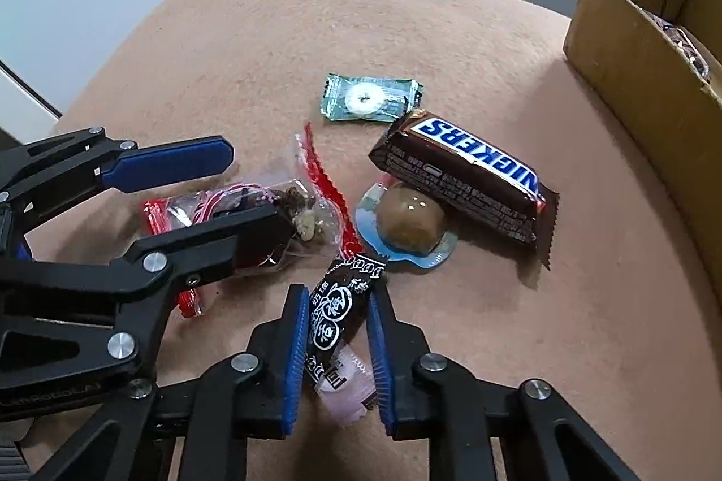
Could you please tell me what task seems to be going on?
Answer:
Grippers appear to be picking up wrapped candies from a surface next to a cardboard box.
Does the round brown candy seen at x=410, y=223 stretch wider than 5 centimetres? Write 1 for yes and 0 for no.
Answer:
0
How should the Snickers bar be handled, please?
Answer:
Grip it gently to avoid squashing it.
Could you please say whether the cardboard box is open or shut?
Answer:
Open at the top.
